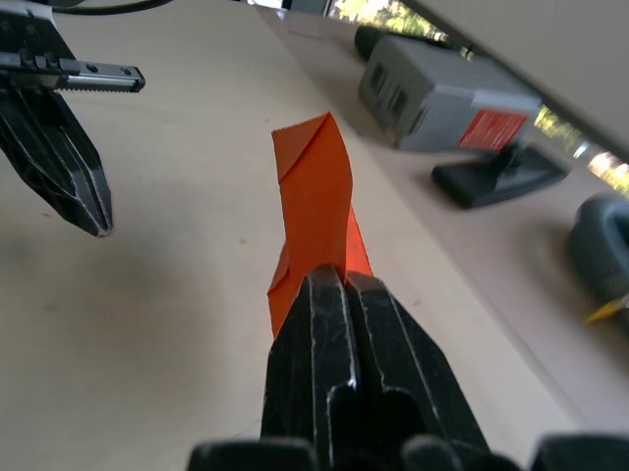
proximity winner pixel 431,188 vs pixel 403,316: Pixel 403,316
pixel 595,204 depth value: 33.2cm
distance camera to pixel 304,164: 13.6cm
estimated depth of pixel 18,166: 16.8cm
pixel 73,156 camera range: 17.3cm
